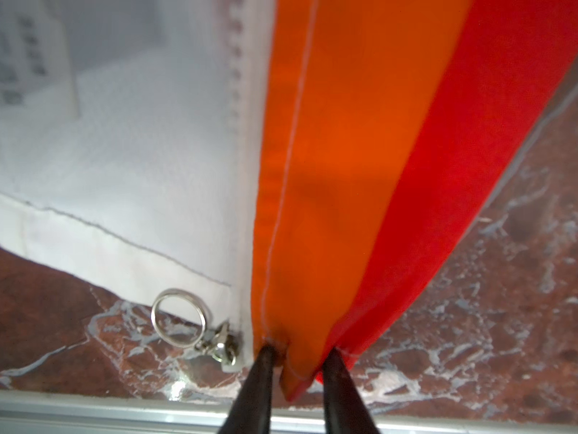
**Question:** The spot at (27, 99) closer than the spot at (478, 340)?
**Answer:** Yes.

**Question:** The spot at (231, 367) and the spot at (246, 263): which one is nearer to the camera?
**Answer:** Checking the spot at (231, 367) against the spot at (246, 263), the one with less depth is the spot at (246, 263).

**Question:** Tell me the distance from the camera to the spot at (122, 150). No need to be exact.
**Answer:** The picture puts the spot at (122, 150) at a depth of 0.07 m.

**Question:** Check whether the distance from the camera to the spot at (388, 348) exceeds 0.04 m.
**Answer:** Yes.

